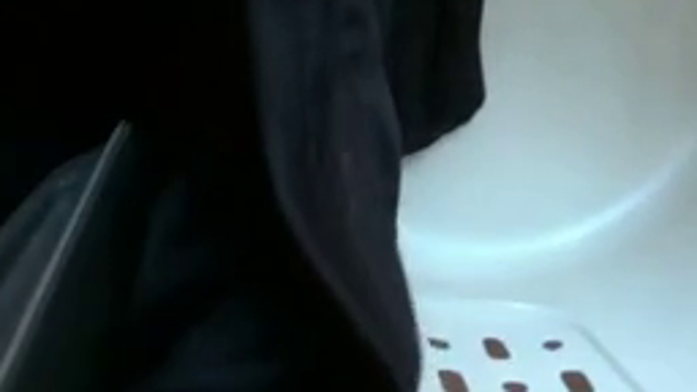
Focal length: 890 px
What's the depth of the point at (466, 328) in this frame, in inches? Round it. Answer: It's 17 in away.
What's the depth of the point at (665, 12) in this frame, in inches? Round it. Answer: It's 18 in away.
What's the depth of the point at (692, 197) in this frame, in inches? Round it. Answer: It's 18 in away.
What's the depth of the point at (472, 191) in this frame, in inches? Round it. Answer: It's 18 in away.
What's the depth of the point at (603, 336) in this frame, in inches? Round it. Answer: It's 16 in away.
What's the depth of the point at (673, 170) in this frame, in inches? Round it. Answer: It's 19 in away.
